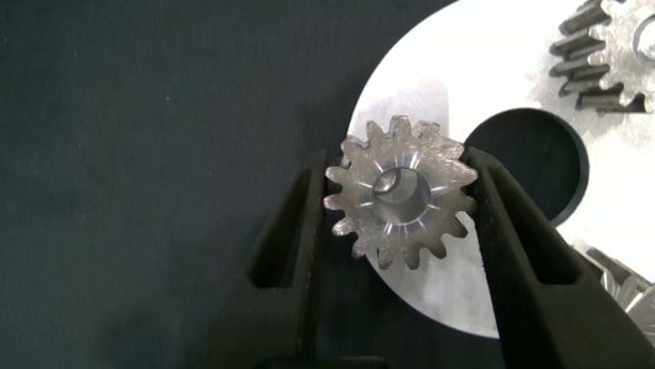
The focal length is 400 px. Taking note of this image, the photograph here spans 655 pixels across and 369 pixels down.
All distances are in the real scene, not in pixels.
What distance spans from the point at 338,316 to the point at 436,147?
0.105m

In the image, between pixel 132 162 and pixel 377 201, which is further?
pixel 132 162

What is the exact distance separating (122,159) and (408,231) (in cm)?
13.9

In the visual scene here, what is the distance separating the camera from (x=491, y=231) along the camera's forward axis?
9.3 centimetres

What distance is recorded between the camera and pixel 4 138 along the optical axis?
0.192 metres

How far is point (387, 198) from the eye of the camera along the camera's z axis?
11.0 cm

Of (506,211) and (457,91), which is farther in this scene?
(457,91)

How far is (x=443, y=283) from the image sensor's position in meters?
0.159

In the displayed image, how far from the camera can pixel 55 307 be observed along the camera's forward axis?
0.669 ft

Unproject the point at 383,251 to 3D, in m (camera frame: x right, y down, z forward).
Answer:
(0.015, 0.018, 0.106)

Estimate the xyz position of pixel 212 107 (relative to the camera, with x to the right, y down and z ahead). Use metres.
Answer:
(-0.048, -0.032, 0.173)

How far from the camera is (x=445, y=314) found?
6.37 inches

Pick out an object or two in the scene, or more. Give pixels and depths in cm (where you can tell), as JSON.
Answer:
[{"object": "white disc", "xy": [490, 71], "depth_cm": 14.6}, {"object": "smaller gear", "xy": [401, 196], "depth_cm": 10.9}, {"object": "bevel-toothed gear", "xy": [632, 303]}]

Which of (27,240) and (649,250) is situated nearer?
(649,250)

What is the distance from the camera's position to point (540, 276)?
0.283 feet

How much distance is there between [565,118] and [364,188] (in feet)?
0.305

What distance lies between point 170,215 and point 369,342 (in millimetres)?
105

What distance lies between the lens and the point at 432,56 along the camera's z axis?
0.486ft
